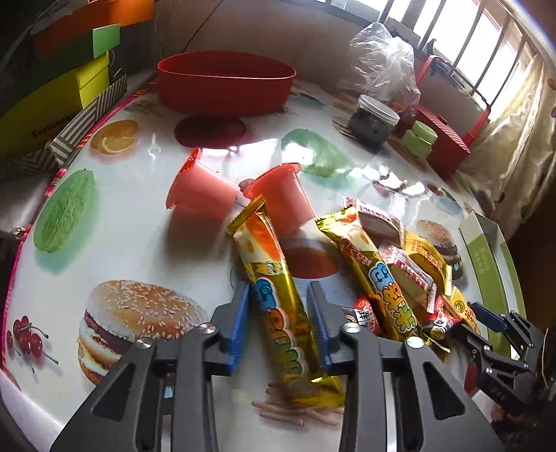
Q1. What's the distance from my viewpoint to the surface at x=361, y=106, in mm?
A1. 257 millimeters.

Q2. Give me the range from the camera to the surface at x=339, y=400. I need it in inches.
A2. 3.3 inches.

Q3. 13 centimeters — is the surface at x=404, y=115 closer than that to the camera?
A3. Nope.

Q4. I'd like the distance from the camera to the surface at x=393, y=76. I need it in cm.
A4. 26.6 centimeters.

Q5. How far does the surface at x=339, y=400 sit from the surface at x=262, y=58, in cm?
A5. 47.1 centimeters.

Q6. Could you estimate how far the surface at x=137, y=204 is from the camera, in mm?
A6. 143 millimeters.

